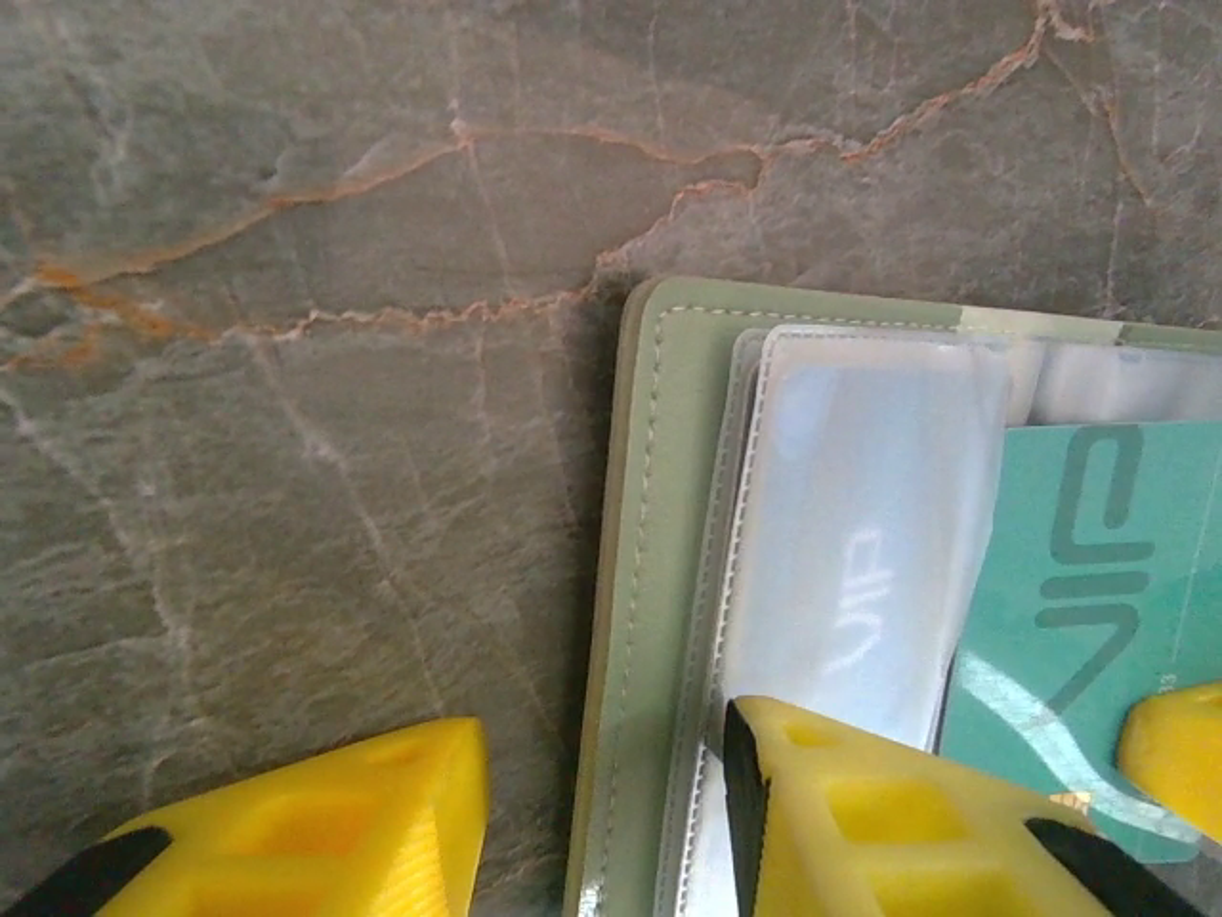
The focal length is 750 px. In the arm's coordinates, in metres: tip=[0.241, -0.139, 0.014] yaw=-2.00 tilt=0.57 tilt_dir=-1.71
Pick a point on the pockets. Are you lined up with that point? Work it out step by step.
Pockets: at (860, 518)
Spot straight below the gripper: (611, 738)
Offset right in the image ≈ 0.035 m
Offset up in the image ≈ 0.024 m
Image right, in the arm's axes = (cos(yaw), sin(yaw)) = (cos(-2.00), sin(-2.00)) = (-0.416, -0.909)
Image up, in the arm's axes = (-sin(yaw), cos(yaw)) = (0.909, -0.416)
Move = offset right × image right + offset up × image up = 0.035 × (-0.416, -0.909) + 0.024 × (0.909, -0.416) = (0.007, -0.042) m
Goal = tip + move = (0.241, -0.139) + (0.007, -0.042) = (0.248, -0.181) m
Distance to move = √(0.007² + (-0.042)²) = 0.043 m
Lined up (within 0.02 m)? 0.043 ≥ 0.02, so no
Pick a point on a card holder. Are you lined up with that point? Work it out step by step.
Card holder: at (640, 575)
Spot straight below the gripper: (611, 738)
Offset right in the image ≈ 0.004 m
Offset up in the image ≈ 0.022 m
Image right, in the arm's axes = (cos(yaw), sin(yaw)) = (cos(-2.00), sin(-2.00)) = (-0.416, -0.909)
Image up, in the arm's axes = (-sin(yaw), cos(yaw)) = (0.909, -0.416)
Move = offset right × image right + offset up × image up = 0.004 × (-0.416, -0.909) + 0.022 × (0.909, -0.416) = (0.018, -0.013) m
Goal = tip + move = (0.241, -0.139) + (0.018, -0.013) = (0.259, -0.152) m
Distance to move = √(0.018² + (-0.013)²) = 0.022 m
Lined up (within 0.02 m)? 0.022 ≥ 0.02, so no
